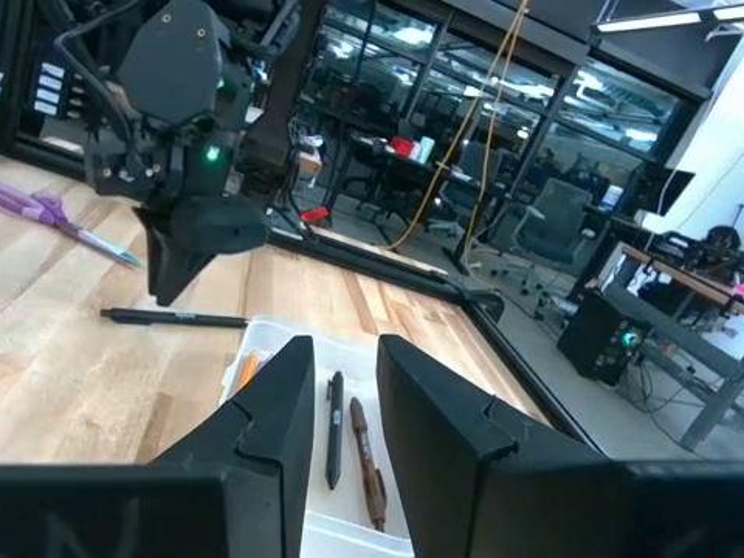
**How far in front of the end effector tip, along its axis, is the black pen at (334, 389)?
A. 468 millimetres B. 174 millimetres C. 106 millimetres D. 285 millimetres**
D. 285 millimetres

